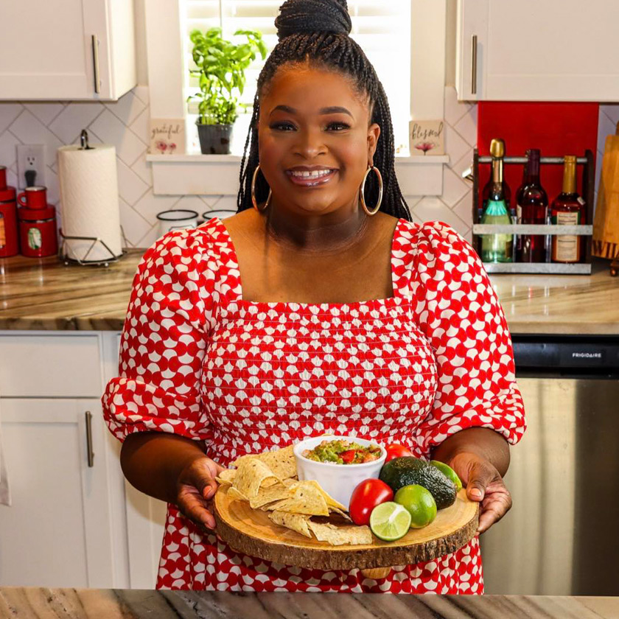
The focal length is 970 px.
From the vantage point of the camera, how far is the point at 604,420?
2.28m

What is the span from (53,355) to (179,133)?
2.75ft

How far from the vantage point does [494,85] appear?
2.43 m

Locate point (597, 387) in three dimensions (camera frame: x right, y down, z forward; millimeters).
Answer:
(667, 181, 2254)

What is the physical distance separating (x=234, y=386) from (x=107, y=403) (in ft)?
0.68

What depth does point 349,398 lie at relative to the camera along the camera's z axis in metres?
1.39

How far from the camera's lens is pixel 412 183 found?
2842mm

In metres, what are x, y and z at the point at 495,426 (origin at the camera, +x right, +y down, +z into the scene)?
(0.27, 0.17, 1.40)

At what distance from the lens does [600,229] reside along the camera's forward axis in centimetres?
266

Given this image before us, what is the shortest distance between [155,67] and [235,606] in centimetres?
200

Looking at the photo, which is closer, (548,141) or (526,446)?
(526,446)

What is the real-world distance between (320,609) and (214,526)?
17cm

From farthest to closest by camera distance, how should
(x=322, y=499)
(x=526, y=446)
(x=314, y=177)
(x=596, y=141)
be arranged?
(x=596, y=141), (x=526, y=446), (x=314, y=177), (x=322, y=499)

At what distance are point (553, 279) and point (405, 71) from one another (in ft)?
2.47

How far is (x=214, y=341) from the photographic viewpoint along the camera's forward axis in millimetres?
1409

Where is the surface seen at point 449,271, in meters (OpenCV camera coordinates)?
(0.21, -0.06, 1.44)

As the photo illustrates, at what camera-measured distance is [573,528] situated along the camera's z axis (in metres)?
2.36

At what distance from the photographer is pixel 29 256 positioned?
285cm

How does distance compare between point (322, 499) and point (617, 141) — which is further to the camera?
point (617, 141)

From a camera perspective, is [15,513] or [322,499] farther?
[15,513]

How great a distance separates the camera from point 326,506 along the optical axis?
3.83ft

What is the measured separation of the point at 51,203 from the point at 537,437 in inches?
62.6

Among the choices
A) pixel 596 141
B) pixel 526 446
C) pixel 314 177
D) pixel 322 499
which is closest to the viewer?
pixel 322 499
